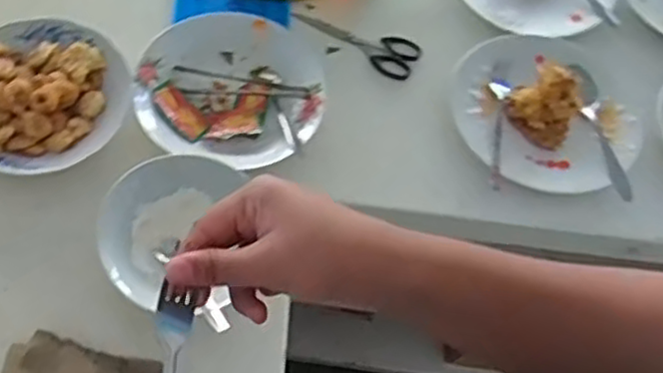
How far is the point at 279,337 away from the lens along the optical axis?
0.66 meters

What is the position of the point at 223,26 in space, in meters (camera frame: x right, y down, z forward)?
(-0.125, -0.184, 0.810)

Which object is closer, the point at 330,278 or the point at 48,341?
the point at 330,278

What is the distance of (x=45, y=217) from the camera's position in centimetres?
66.5

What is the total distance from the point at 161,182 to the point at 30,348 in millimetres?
204

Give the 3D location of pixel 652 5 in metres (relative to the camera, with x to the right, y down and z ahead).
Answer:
(0.380, -0.220, 0.956)

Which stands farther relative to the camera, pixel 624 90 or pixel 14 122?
pixel 624 90

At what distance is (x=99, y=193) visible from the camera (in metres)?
0.67

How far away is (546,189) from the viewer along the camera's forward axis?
80.2 centimetres

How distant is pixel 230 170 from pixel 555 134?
1.195 feet

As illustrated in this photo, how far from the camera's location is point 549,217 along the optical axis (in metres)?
0.80

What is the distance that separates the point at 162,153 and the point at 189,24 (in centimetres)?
17.6

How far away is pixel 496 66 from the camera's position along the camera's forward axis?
88.8 centimetres

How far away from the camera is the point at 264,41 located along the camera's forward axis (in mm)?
815

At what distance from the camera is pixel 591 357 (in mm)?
393

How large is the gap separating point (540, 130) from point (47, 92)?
530 mm

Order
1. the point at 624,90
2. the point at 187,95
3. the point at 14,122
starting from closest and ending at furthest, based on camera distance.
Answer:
the point at 14,122
the point at 187,95
the point at 624,90

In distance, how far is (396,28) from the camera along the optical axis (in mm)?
896

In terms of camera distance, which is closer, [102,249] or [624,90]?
[102,249]

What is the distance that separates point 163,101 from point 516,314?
0.49m

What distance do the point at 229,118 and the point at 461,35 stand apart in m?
0.31

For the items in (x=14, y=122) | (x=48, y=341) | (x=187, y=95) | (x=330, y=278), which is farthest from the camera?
(x=187, y=95)

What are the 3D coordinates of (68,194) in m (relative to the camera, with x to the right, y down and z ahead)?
(-0.260, 0.008, 0.674)
